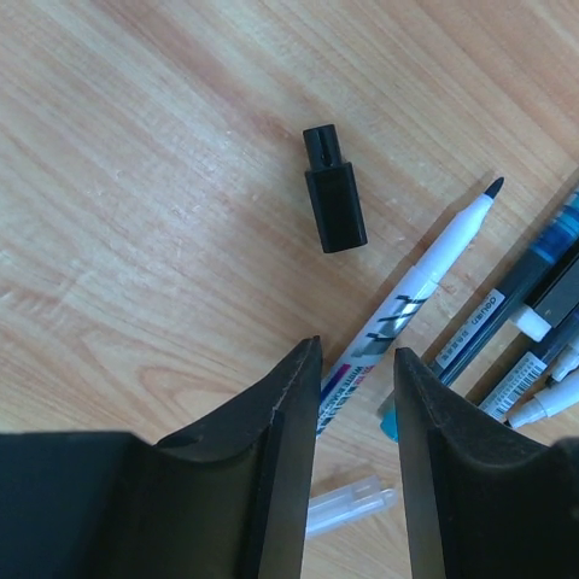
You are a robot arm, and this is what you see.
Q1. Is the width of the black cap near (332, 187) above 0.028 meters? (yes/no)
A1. no

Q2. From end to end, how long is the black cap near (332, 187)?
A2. 0.033 meters

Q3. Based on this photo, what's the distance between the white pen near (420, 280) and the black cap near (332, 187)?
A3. 0.039 meters

